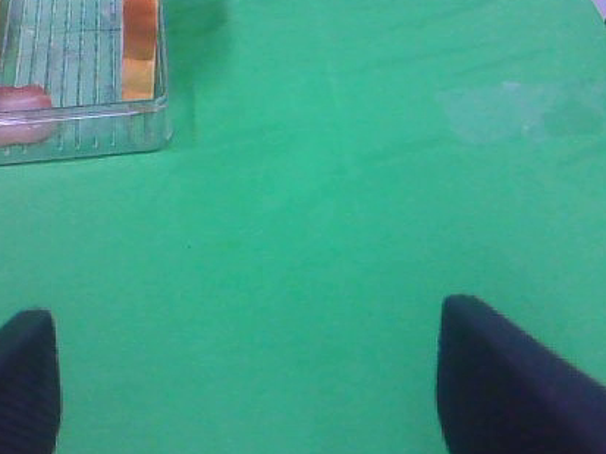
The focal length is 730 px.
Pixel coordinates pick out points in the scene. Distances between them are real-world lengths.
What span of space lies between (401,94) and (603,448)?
42.3cm

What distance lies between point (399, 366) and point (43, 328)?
29.2 centimetres

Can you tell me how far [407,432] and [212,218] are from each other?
0.510 ft

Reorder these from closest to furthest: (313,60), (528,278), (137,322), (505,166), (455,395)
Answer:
(455,395), (137,322), (528,278), (505,166), (313,60)

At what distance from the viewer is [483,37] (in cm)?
52.2

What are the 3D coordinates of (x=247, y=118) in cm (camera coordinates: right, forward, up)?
(-3.6, 46.9, 7.0)

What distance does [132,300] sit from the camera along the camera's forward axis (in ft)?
1.29

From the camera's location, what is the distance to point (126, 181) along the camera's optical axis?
43.5cm

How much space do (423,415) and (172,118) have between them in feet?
0.77

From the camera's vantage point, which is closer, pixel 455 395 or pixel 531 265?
pixel 455 395

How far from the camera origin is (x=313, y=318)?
39.4 cm

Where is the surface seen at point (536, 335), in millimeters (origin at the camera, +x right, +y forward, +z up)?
(118, 396, -55)

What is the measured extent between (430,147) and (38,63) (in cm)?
26.9

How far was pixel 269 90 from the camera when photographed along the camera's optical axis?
48.4 centimetres

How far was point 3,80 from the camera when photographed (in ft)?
1.56

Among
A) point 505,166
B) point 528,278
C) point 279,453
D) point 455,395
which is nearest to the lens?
point 455,395

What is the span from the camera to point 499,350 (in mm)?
102

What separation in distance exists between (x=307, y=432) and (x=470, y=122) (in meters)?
0.23

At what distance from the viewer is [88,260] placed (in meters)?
0.40

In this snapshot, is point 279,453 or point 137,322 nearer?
point 279,453

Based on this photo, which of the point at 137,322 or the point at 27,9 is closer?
the point at 137,322

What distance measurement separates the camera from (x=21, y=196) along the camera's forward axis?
0.42 metres

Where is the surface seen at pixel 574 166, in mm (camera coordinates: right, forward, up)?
(163, 460, 37)
